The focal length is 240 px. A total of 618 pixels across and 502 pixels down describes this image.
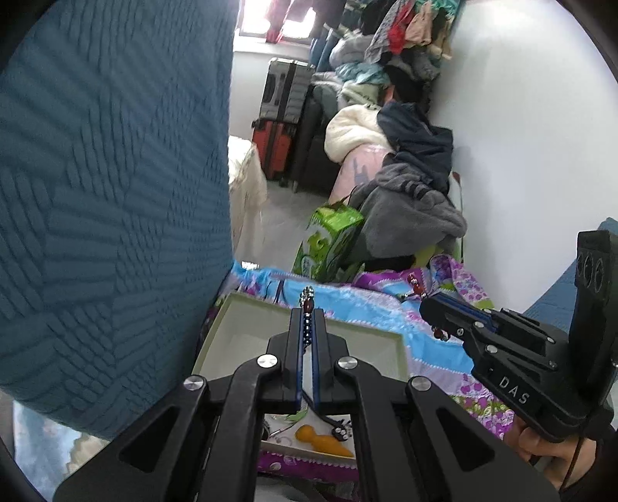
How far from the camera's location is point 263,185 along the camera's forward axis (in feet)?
2.33

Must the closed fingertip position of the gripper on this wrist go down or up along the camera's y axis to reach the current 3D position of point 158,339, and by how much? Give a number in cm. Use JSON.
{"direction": "down", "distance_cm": 4.4}

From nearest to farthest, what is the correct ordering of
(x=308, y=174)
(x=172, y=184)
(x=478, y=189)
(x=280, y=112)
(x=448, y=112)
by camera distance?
(x=172, y=184), (x=478, y=189), (x=448, y=112), (x=280, y=112), (x=308, y=174)

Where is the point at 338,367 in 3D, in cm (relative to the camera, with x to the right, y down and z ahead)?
(1.1, 3.8, 7.4)

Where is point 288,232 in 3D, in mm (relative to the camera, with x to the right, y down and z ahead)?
(-94, -117, 1258)

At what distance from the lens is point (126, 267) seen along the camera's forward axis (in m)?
0.13

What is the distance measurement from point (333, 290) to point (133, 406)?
393mm

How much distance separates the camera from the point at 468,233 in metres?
0.81

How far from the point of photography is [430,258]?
69.6cm

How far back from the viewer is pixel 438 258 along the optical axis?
2.233 feet

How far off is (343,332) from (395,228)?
1.625ft

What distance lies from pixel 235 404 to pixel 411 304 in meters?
0.66

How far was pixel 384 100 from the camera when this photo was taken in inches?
42.03

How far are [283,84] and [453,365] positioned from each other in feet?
4.85

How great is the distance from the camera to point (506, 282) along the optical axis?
57.9 centimetres

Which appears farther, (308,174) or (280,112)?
(308,174)

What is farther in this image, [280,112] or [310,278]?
[280,112]

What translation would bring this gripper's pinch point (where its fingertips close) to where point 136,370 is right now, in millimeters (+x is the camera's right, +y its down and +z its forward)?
(-135, 58, 6)

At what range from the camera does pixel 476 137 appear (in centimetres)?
76.4

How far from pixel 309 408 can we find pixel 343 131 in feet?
3.71

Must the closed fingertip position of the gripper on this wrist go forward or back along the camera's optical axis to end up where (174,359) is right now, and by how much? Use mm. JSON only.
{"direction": "forward", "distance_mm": 79}

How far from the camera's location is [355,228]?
2.781 ft

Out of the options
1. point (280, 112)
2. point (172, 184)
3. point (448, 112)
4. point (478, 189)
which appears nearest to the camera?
point (172, 184)

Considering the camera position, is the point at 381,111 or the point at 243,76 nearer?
the point at 381,111

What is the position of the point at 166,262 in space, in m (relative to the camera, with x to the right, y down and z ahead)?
(-0.128, 0.007, 0.192)

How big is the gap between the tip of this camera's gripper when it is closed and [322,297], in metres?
0.32

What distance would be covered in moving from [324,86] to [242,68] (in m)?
0.86
